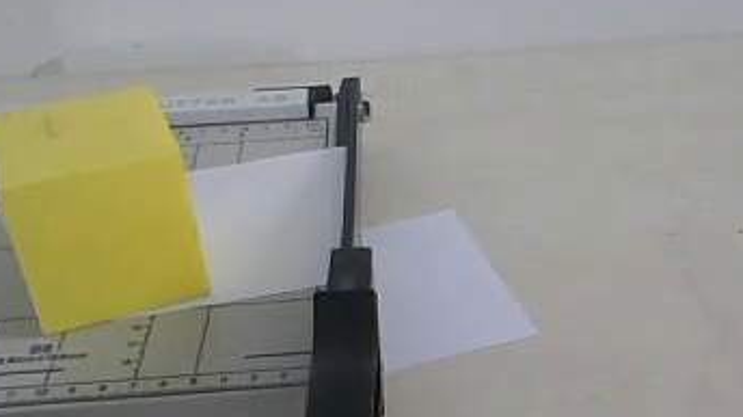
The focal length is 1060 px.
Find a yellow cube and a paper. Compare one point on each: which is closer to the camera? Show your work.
Yellow cube: pixel (89, 171), depth ≈ 35.4 cm
Paper: pixel (443, 301), depth ≈ 45.5 cm
Comparison: 35.4 < 45.5
Answer: yellow cube
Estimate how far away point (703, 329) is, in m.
0.43
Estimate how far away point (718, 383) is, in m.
0.40
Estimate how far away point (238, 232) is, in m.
0.43
